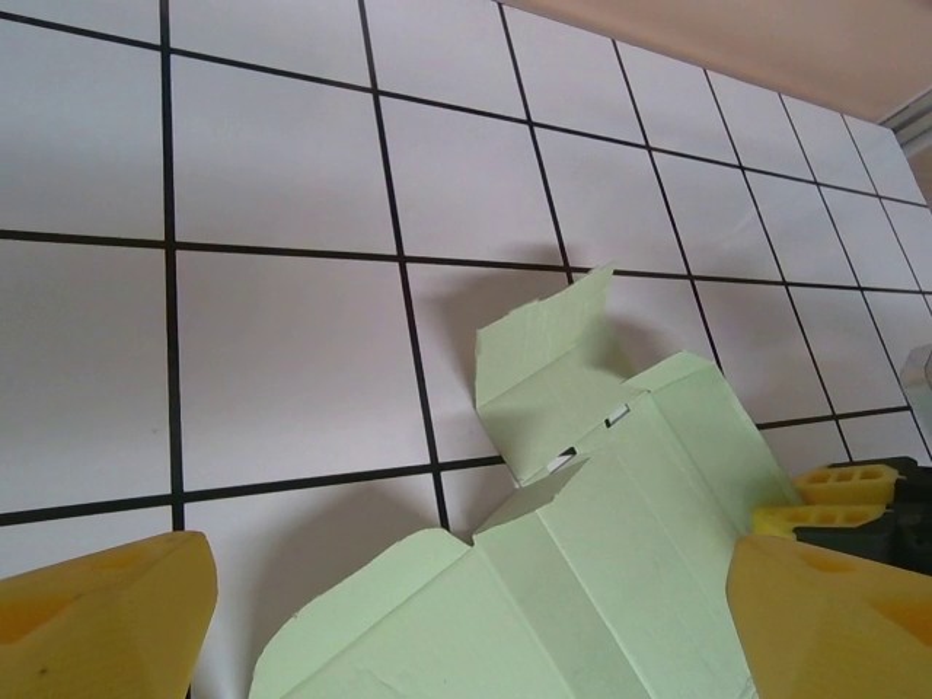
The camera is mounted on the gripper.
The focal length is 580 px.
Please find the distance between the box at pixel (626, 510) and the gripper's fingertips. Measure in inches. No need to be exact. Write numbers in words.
eight inches
